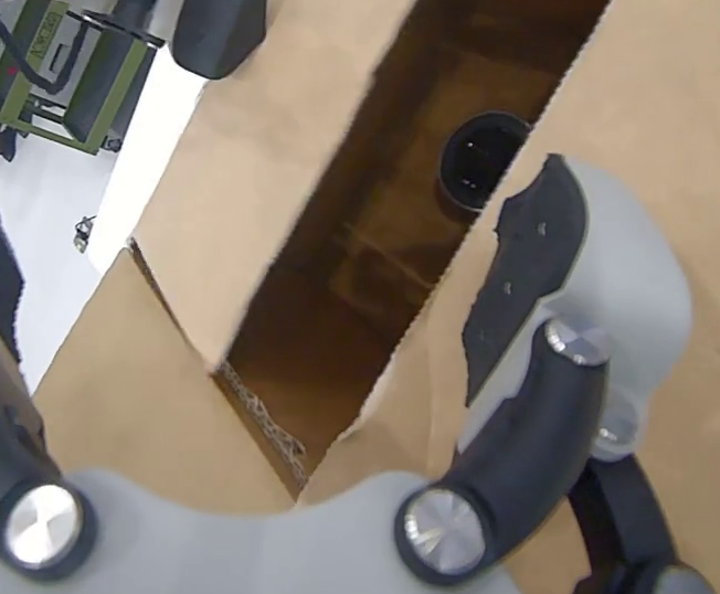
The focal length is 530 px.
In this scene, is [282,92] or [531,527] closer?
[531,527]

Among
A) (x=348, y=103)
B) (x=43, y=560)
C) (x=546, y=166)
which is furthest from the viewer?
(x=348, y=103)

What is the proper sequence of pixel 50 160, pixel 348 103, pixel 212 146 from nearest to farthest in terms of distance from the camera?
pixel 348 103 → pixel 212 146 → pixel 50 160

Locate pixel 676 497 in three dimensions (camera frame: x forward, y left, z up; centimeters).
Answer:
(13.1, -6.6, -4.2)

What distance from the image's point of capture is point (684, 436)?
130 millimetres

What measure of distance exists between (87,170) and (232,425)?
6.891 feet

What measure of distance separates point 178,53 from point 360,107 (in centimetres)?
9.8

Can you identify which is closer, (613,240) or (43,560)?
(43,560)

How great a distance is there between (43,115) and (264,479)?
1.897 meters

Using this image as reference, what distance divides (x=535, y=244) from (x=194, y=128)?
0.213m

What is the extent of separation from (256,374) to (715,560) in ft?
0.536

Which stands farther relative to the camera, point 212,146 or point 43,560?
point 212,146

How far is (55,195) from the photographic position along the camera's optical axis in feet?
6.800

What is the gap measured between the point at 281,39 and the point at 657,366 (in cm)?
19.9

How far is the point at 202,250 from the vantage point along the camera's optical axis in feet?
0.793

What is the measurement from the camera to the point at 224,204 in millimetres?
235

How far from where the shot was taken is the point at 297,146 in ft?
0.684

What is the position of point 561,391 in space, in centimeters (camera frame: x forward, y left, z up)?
(7.6, -2.5, -1.2)

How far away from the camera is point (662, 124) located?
0.436 feet

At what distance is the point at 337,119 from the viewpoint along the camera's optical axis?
196mm

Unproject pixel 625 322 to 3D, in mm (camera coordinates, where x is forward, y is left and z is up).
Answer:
(82, -37, -3)

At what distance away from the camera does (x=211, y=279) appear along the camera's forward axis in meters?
0.236

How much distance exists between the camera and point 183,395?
0.241 m
